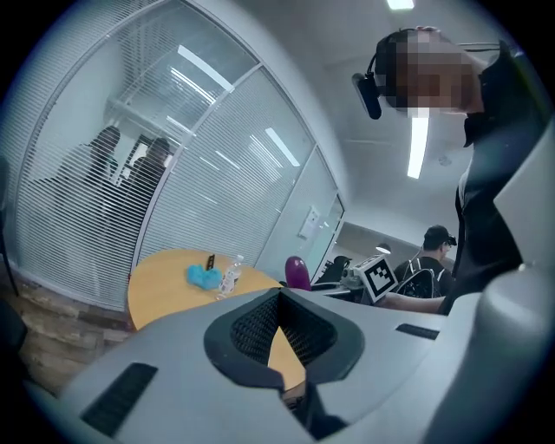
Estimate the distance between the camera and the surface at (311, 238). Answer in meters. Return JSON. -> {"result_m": 2.15}
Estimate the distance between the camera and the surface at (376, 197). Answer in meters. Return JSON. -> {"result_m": 2.67}
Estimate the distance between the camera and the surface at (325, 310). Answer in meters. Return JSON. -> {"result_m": 0.07}
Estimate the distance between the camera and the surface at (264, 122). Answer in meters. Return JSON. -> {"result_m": 0.98}
